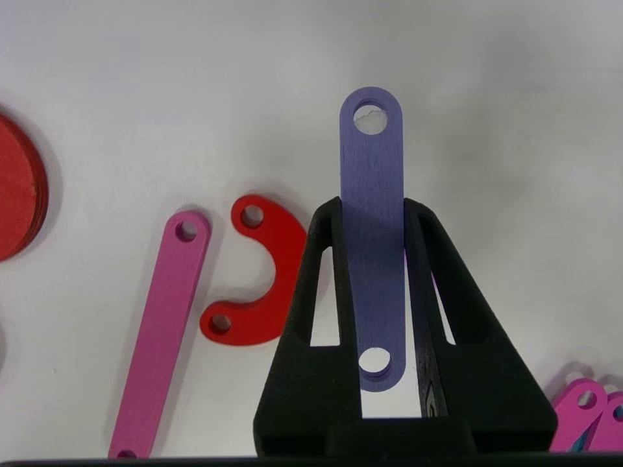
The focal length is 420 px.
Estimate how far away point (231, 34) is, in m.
0.173
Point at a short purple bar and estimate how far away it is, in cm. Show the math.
Position in the image: (372, 221)
Edge pixels: (369, 87), (375, 391)
Apparent size = √((375 - 369)² + (391 - 87)²) = 304 px
Physical size ≈ 9.3 cm
Distance = focal length × physical size / apparent size = 420 × 9.3 / 304 = 12.8 cm
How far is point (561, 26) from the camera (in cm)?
17.8
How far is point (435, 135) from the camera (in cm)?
18.3
